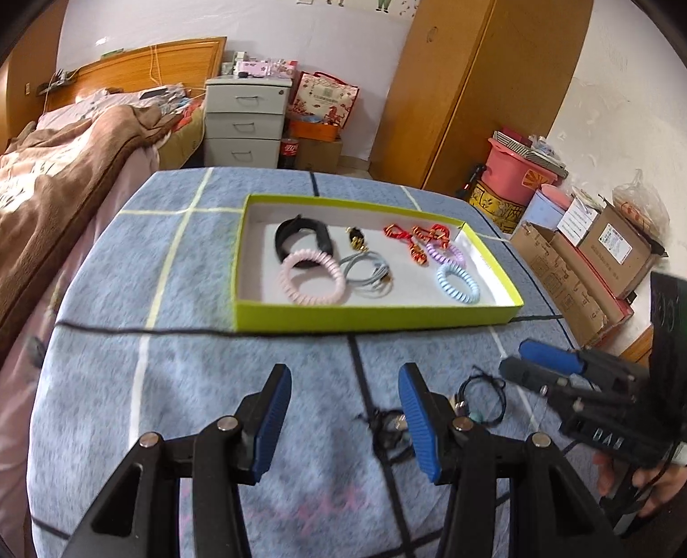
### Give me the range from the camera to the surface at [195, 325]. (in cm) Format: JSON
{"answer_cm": 18.0}

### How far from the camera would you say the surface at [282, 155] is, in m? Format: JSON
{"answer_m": 1.394}

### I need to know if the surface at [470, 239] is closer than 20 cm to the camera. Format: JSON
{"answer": false}

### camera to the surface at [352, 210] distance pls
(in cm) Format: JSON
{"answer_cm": 30.7}

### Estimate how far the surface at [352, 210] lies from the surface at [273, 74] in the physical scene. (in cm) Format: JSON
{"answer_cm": 138.3}

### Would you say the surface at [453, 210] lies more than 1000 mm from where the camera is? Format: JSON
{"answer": false}

